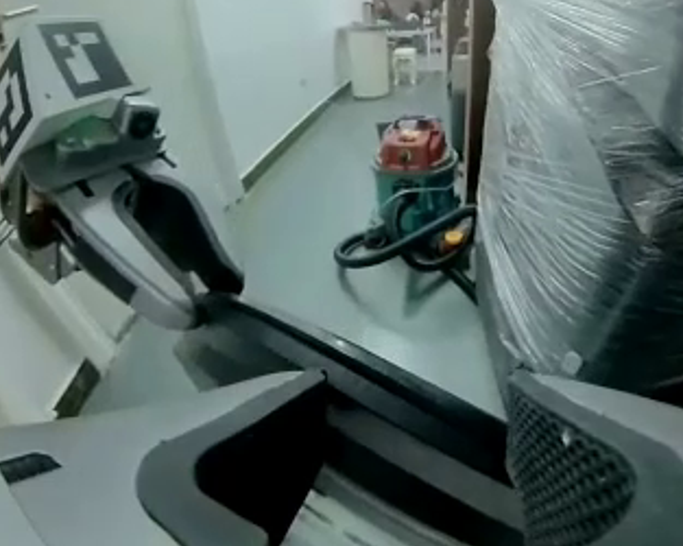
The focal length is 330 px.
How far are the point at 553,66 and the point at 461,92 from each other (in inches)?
45.82

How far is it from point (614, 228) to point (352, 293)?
0.922 metres

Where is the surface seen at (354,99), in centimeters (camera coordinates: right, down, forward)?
(9.2, -185.3, 323.7)

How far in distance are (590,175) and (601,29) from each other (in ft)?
0.608

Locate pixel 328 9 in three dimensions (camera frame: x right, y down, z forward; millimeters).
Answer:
(-233, -2535, 2633)

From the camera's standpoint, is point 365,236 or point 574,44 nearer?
point 574,44

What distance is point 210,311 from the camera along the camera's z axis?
175mm

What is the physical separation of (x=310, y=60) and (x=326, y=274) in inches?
86.43

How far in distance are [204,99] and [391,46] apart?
2743 millimetres

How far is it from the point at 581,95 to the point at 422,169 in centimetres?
73.4

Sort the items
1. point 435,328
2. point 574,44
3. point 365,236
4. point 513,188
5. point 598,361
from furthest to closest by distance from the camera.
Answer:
point 365,236
point 435,328
point 513,188
point 598,361
point 574,44

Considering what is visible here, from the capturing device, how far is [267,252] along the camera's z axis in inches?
57.31

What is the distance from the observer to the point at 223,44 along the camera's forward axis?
1.490 metres

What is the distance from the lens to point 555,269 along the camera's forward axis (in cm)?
44.0

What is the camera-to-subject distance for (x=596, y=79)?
0.901 ft

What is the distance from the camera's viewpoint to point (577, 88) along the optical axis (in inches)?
12.16

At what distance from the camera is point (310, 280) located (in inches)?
50.01

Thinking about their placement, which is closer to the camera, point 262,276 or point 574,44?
point 574,44

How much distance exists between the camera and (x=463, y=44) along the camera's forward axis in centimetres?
120.7

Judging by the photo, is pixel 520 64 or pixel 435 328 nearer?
pixel 520 64

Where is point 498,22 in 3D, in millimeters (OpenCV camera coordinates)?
(319, -530, 521)

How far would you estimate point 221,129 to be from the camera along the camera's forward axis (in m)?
1.580

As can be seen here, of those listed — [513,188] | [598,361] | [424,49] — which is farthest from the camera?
[424,49]
